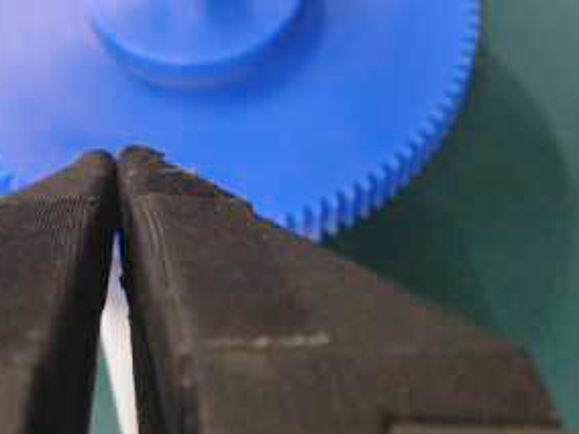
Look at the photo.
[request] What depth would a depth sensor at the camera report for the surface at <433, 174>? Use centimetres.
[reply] 38.5 centimeters
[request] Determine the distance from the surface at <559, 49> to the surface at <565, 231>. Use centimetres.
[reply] 6.3 centimeters
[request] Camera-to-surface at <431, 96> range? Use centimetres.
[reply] 33.6 centimeters
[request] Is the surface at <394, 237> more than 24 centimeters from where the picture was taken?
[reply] yes
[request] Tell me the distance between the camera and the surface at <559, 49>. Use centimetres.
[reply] 40.8 centimeters
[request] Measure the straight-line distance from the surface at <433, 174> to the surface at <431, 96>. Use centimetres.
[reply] 5.3 centimeters
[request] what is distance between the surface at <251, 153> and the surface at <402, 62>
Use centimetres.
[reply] 4.6 centimeters
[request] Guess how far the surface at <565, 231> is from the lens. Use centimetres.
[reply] 37.6 centimeters
